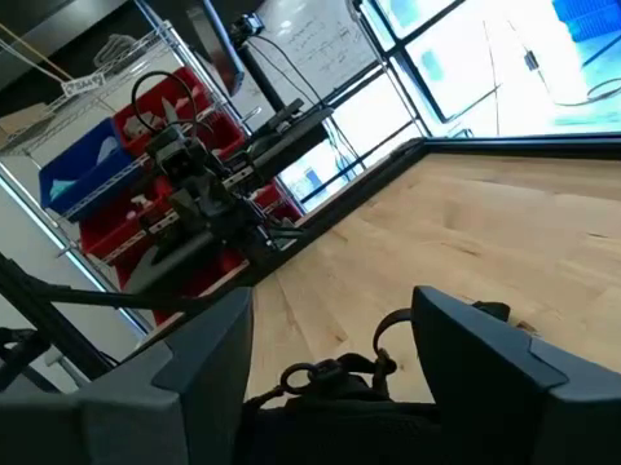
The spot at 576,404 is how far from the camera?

about 54 millimetres

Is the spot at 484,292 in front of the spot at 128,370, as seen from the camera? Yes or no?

no

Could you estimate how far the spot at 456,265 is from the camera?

about 430 millimetres

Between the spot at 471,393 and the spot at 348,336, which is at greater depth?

the spot at 348,336

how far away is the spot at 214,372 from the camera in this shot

about 69 millimetres

